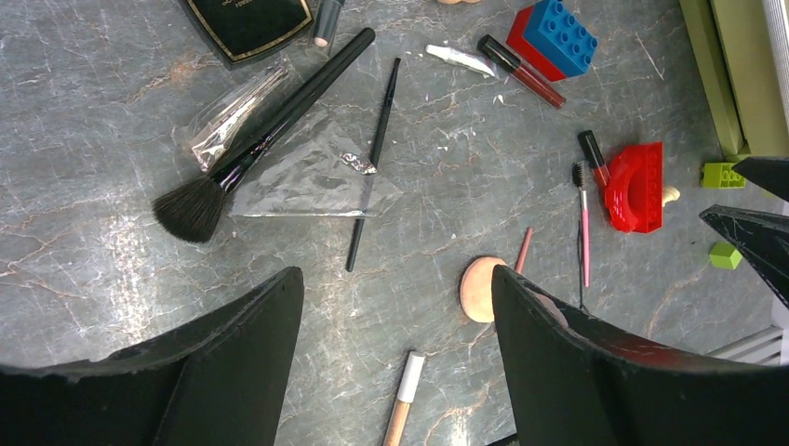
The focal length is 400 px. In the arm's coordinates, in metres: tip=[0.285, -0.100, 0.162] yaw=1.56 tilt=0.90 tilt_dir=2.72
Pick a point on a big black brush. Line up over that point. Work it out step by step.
Big black brush: pixel (187, 209)
Going straight down, the gripper lands at: (301, 235)
Offset right in the image ≈ -0.071 m
Offset up in the image ≈ 0.021 m
Image right, in the arm's axes = (cos(yaw), sin(yaw)) = (cos(1.56), sin(1.56)) = (0.011, 1.000)
Image up, in the arm's axes = (-sin(yaw), cos(yaw)) = (-1.000, 0.011)
Move = offset right × image right + offset up × image up = -0.071 × (0.011, 1.000) + 0.021 × (-1.000, 0.011) = (-0.022, -0.071) m
Target = tip + move = (0.285, -0.100) + (-0.022, -0.071) = (0.263, -0.171) m
Length of the move = √((-0.022)² + (-0.071)²) = 0.074 m
Lined up before moving (within 0.02 m)? 0.074 ≥ 0.02, so no
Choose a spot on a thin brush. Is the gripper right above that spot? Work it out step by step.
Thin brush: pixel (579, 180)
Going straight down, the gripper lands at: (301, 235)
Offset right in the image ≈ 0.279 m
Offset up in the image ≈ 0.040 m
Image right, in the arm's axes = (cos(yaw), sin(yaw)) = (cos(1.56), sin(1.56)) = (0.011, 1.000)
Image up, in the arm's axes = (-sin(yaw), cos(yaw)) = (-1.000, 0.011)
Move = offset right × image right + offset up × image up = 0.279 × (0.011, 1.000) + 0.040 × (-1.000, 0.011) = (-0.037, 0.279) m
Target = tip + move = (0.285, -0.100) + (-0.037, 0.279) = (0.248, 0.179) m
Length of the move = √((-0.037)² + 0.279²) = 0.281 m
Lined up (within 0.02 m)? 0.281 ≥ 0.02, so no
